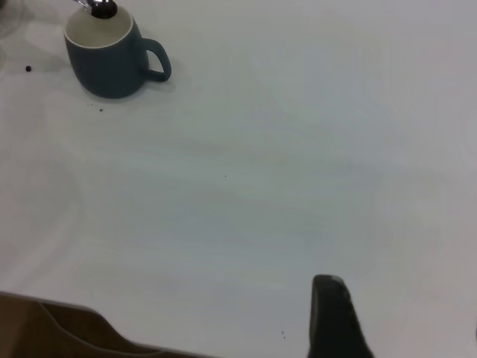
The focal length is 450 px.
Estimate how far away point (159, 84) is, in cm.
59.7
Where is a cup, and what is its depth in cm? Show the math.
Pixel: (105, 63)
Opposite edges: (70, 60), (140, 32)
Apparent size = sqrt((140 - 70)**2 + (60 - 32)**2) = 75 px
Actual size ~ 9.0 cm
Distance = focal length * actual size / apparent size = 450 * 9.0 / 75 = 54.0 cm
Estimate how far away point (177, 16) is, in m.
0.657
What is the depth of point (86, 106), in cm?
58.1
